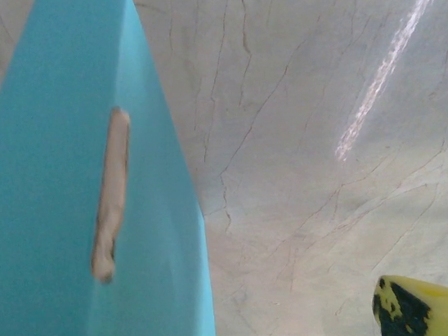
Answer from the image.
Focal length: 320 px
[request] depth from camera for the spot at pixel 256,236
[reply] 10.9 inches.
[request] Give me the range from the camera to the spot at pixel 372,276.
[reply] 12.3 inches.
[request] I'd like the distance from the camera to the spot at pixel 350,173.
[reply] 8.8 inches.
